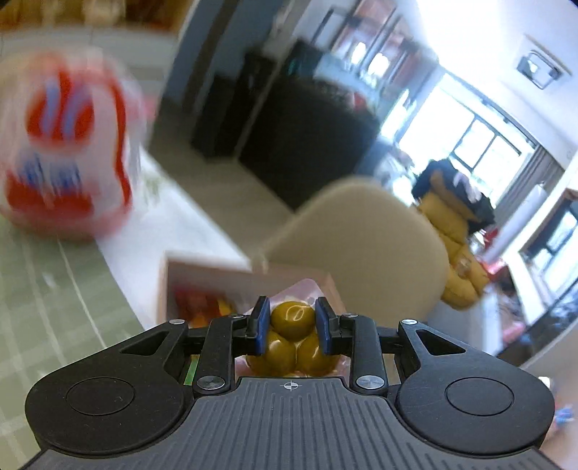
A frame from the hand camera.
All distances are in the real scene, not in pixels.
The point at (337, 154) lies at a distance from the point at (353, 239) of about four feet.
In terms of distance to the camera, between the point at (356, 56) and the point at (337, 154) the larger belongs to the point at (356, 56).
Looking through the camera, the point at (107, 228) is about one foot away.
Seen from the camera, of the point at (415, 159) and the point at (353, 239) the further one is the point at (415, 159).
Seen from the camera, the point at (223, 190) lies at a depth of six feet.
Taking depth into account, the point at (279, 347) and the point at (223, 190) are six feet apart.
